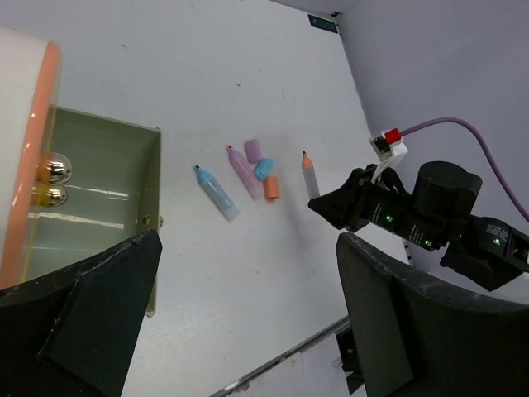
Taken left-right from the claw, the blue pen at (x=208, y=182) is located 2.9 inches to the left.
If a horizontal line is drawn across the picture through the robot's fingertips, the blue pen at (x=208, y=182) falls above it.
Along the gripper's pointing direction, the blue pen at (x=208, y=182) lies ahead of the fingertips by 10.4 inches.
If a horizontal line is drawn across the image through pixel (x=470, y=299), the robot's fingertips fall above it.
